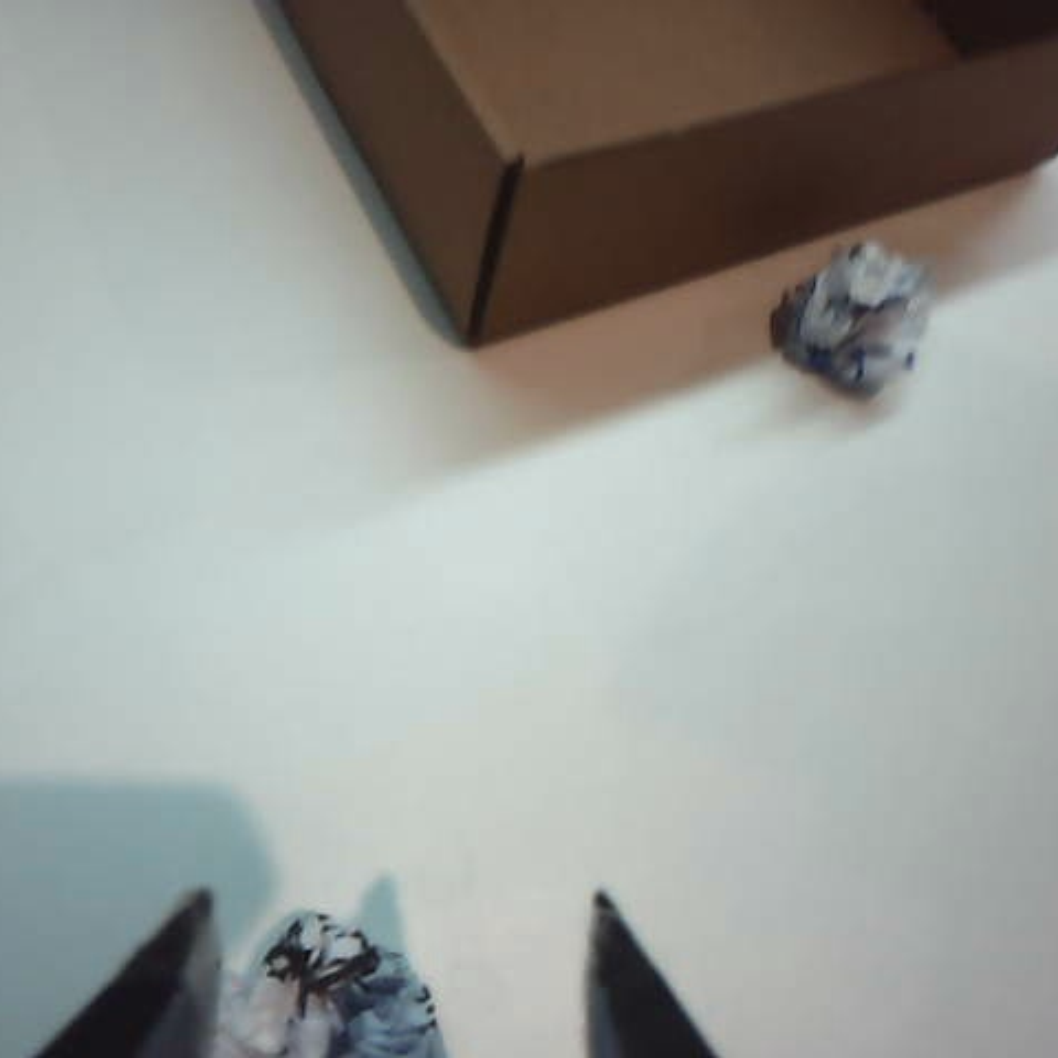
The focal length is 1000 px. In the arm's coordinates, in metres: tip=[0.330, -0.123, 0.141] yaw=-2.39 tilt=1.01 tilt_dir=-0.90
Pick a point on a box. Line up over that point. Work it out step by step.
Box: pixel (574, 155)
Going straight down, the gripper lands at: (372, 994)
Error right in the image ≈ 0.026 m
Error up in the image ≈ 0.148 m
Image right, in the arm's axes = (cos(yaw), sin(yaw)) = (cos(-2.39), sin(-2.39)) = (-0.731, -0.683)
Image up, in the arm's axes = (-sin(yaw), cos(yaw)) = (0.683, -0.731)
Move = error right * image right + error up * image up = 0.026 * (-0.731, -0.683) + 0.148 * (0.683, -0.731) = (0.082, -0.126) m
Target = tip + move = (0.330, -0.123) + (0.082, -0.126) = (0.412, -0.249) m
Length of the move = sqrt(0.082^2 + (-0.126)^2) = 0.150 m
Lined up to begin with (within 0.02 m)? 0.150 >= 0.02, so no
